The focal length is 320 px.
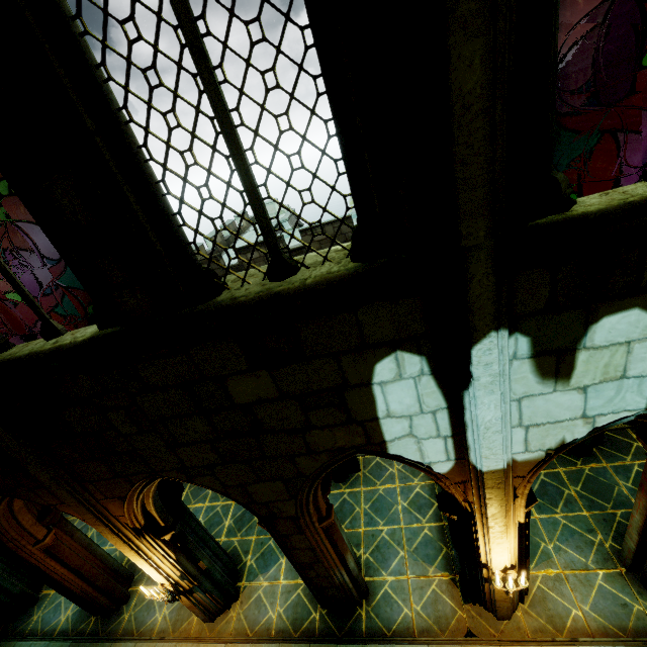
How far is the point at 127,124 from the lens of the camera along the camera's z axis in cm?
265

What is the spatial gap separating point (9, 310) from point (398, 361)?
17.7 ft

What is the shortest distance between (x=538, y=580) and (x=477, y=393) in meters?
5.65

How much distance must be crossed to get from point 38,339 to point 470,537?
253 inches

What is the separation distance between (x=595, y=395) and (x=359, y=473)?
6.97 metres

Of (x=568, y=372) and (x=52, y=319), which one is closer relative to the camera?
(x=568, y=372)

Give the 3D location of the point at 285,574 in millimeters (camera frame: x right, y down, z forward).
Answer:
(-872, 5776, 7438)

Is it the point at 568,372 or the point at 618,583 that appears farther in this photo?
the point at 618,583

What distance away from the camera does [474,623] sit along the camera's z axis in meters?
5.85

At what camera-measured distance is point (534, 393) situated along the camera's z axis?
3.31 meters

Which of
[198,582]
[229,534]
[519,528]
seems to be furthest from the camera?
[229,534]

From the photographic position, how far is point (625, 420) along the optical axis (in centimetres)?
347

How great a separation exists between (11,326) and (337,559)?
6.20m

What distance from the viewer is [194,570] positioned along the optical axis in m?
6.41

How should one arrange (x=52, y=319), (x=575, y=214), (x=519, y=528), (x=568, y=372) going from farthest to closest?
(x=519, y=528) → (x=52, y=319) → (x=568, y=372) → (x=575, y=214)

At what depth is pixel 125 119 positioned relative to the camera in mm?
2637

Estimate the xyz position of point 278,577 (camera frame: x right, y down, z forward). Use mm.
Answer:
(-1033, 5839, 7430)

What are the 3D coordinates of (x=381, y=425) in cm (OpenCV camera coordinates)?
(67, 117, 372)

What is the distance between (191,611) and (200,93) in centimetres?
910

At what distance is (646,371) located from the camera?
3055 millimetres

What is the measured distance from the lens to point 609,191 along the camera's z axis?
8.34 feet

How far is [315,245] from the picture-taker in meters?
16.4

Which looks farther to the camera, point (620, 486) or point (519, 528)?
point (620, 486)
